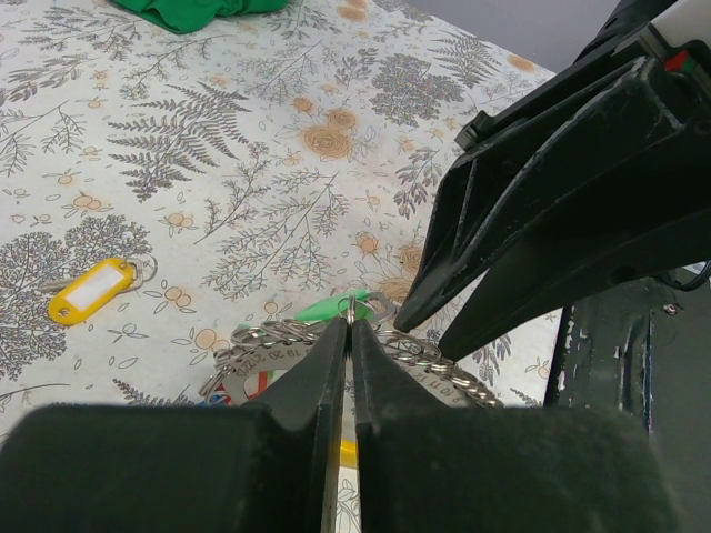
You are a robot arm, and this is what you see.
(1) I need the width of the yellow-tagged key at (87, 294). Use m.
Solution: Around 0.021m across.
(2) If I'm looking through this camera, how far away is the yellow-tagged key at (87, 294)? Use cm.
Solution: 23.8cm or so.
